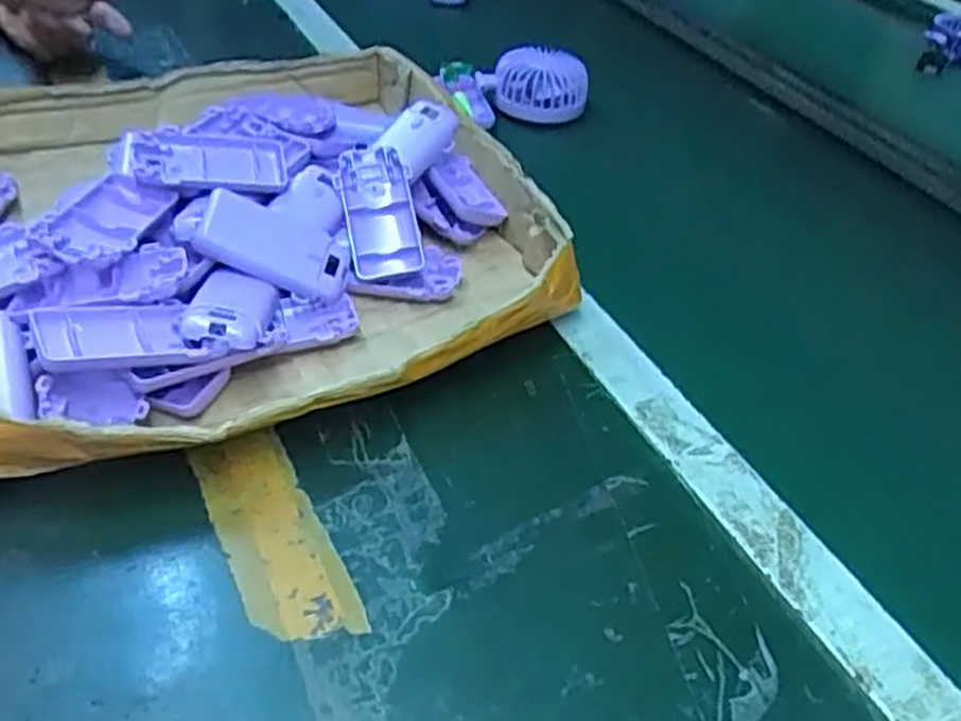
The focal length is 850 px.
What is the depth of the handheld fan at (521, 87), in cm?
80.0
